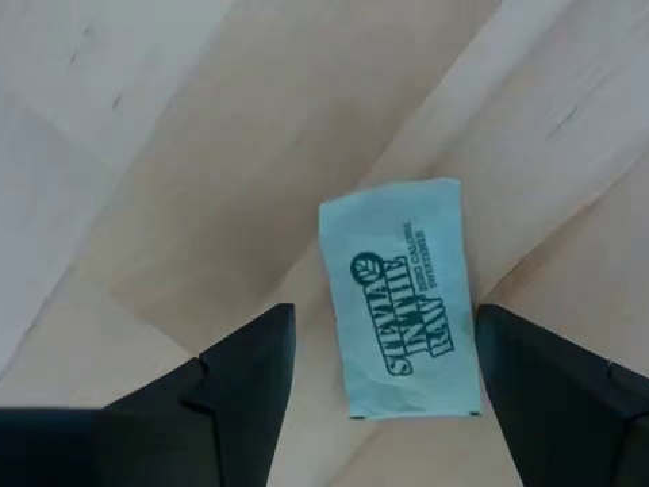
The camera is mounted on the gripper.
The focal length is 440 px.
distance camera pixel [43, 253]
(in cm) Leave out the unit.
11.6
I'd like the distance from the camera to pixel [317, 65]. (in cm) Leave out the unit.
10.0
Depth of pixel [30, 43] from the viewer in cm? Leave out the unit.
10.6
what is distance of pixel [158, 176] to the camera
(in cm) Leave out the unit.
10.9
Would you say pixel [234, 100] sits under 5 centimetres away from the camera?
No.
